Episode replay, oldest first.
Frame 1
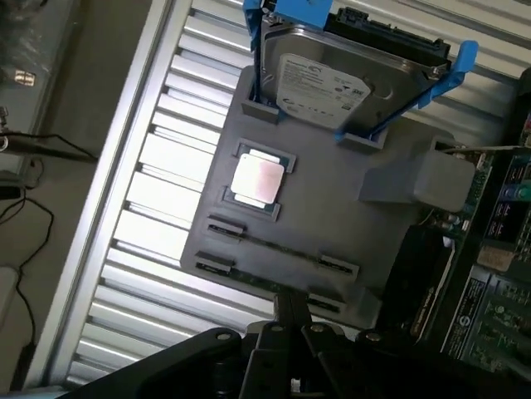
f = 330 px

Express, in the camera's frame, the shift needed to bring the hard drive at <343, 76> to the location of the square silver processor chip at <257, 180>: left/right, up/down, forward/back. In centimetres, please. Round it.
left 5 cm, down 6 cm and forward 10 cm
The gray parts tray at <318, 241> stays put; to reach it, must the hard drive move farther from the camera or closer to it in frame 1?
farther
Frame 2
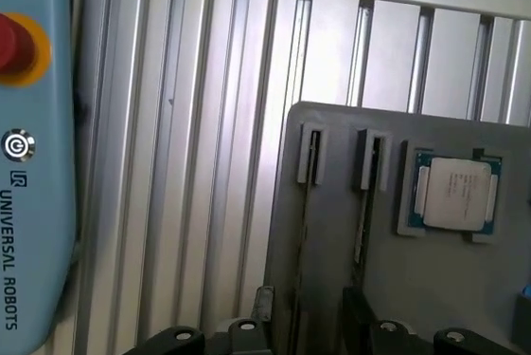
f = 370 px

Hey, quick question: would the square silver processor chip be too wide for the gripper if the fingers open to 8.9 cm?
no
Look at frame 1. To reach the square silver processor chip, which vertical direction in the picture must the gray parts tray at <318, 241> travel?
up
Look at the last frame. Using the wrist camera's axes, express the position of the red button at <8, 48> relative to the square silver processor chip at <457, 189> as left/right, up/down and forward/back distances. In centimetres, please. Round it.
left 24 cm, up 7 cm and back 5 cm
